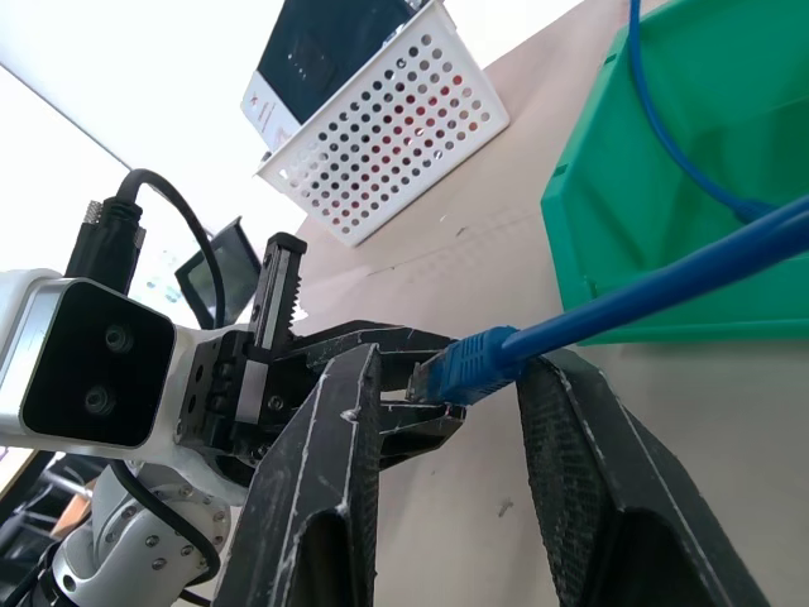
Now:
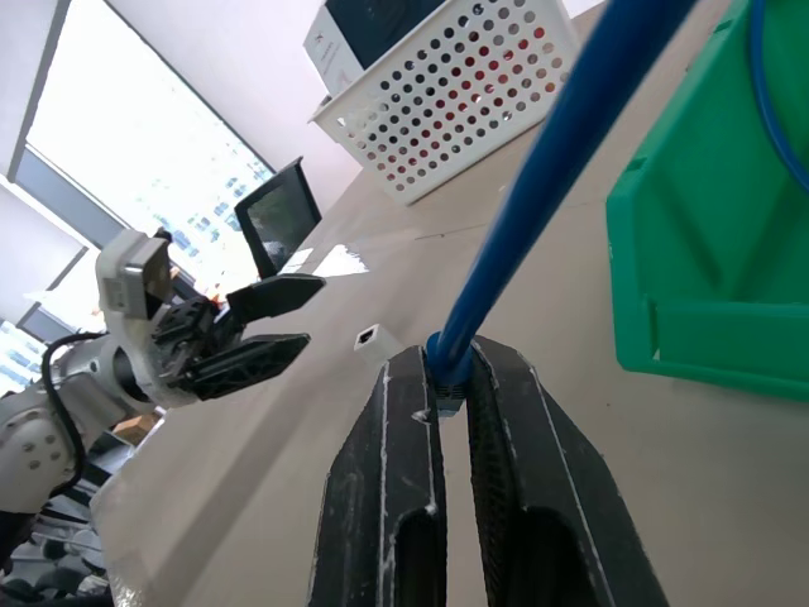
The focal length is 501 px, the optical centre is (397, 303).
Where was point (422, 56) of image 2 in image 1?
[355, 107]
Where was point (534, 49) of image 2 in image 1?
[455, 94]
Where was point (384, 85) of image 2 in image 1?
[322, 136]
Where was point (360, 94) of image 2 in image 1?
[300, 146]
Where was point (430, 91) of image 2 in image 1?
[365, 138]
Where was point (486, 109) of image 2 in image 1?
[418, 150]
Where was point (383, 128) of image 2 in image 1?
[325, 176]
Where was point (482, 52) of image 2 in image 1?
[409, 100]
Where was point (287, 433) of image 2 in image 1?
hidden
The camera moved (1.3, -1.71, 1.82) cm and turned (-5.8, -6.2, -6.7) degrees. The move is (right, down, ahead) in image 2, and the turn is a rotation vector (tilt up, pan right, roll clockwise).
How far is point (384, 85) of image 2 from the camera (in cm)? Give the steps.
In image 1: (322, 136)
Lens distortion: small
With the camera's turn undone = (322, 136) rotated by (5.8, 6.2, 6.7) degrees = (398, 74)
Disparity in x = 398 - 384 = 14 px
Pixels from centre = 398 - 397 = 1 px
Depth = (focal length * move right - pixels from centre * move ahead) / disparity = (501 * 1.3 - 1 * 1.82) / 14 = (651.3 - 1.82) / 14 = 649.48 / 14 = 46.4 cm
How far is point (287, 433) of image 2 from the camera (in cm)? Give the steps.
In image 1: hidden, so can't triangulate
Depth: about 37.3 cm
